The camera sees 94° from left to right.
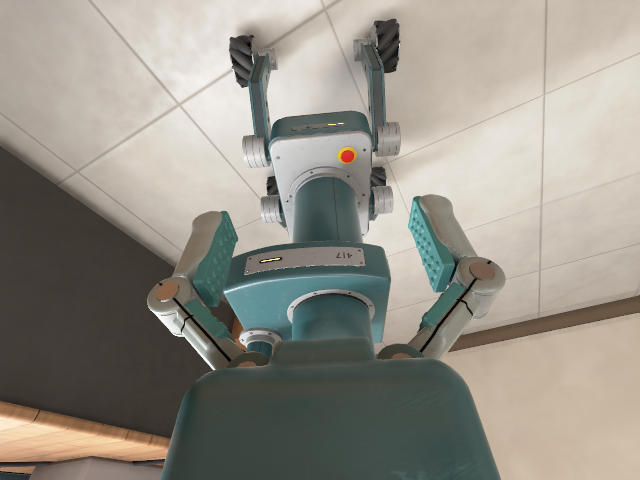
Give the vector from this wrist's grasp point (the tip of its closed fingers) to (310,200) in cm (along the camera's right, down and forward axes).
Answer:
(-2.3, -8.6, 60.1)

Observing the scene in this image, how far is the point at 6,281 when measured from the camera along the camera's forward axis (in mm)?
1023

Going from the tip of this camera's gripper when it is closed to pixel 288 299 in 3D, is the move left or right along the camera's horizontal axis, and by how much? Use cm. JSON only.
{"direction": "left", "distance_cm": 5.6}

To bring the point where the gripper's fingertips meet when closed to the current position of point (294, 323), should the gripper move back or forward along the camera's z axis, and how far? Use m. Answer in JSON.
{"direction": "forward", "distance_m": 0.405}

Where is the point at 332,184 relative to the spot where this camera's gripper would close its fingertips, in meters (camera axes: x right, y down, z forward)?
(0.031, -0.130, 0.631)

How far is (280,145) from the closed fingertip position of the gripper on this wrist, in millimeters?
653

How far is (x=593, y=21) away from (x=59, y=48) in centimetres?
169.9

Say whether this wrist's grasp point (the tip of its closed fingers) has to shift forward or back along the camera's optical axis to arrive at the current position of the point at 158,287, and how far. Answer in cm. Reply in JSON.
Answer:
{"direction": "back", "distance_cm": 2.9}

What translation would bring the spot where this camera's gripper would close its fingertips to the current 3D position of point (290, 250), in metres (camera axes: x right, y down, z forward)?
(-0.052, 0.028, 0.403)

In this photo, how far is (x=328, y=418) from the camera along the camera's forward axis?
0.169ft

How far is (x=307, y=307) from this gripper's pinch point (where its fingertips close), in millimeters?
414

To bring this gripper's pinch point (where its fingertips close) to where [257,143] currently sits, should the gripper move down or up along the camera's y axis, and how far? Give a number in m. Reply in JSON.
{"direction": "up", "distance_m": 0.249}

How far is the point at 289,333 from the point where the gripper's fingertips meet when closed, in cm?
54.9

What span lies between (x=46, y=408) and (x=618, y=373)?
3.012 metres

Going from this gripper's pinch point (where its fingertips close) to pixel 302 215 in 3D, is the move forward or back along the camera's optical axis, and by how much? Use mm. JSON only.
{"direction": "forward", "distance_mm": 584}

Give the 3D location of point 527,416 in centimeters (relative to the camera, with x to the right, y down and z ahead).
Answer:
(139.7, 118.9, 201.7)

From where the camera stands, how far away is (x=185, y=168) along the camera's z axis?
1.293m

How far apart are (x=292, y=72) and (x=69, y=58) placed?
0.730 m

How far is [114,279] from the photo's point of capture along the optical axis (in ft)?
4.462

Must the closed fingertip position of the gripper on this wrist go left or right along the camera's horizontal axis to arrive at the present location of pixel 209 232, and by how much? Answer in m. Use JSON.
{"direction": "left", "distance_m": 0.039}
